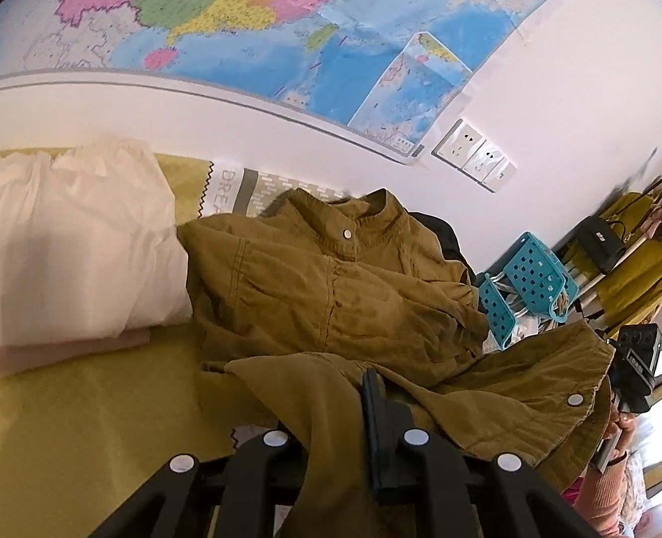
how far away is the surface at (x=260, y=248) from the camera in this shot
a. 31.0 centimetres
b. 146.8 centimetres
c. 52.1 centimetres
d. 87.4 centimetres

a

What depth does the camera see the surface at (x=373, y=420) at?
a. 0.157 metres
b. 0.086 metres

b

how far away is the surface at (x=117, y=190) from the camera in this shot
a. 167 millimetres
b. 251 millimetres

b

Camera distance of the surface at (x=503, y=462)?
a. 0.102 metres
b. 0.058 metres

b

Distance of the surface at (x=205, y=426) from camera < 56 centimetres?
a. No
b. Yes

b

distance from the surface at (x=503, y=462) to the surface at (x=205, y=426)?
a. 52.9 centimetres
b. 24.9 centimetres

b

